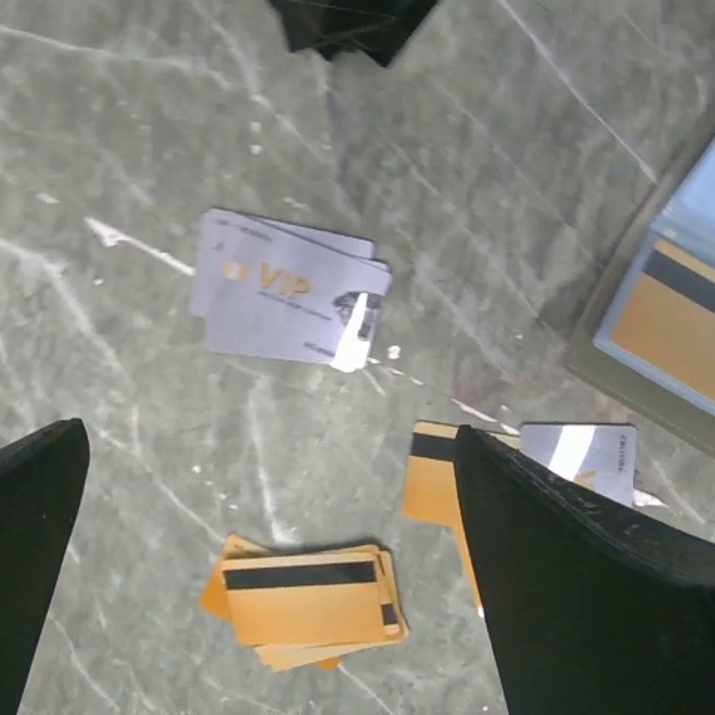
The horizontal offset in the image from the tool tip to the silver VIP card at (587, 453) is 149 mm right.
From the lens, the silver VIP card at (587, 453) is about 315 mm away.
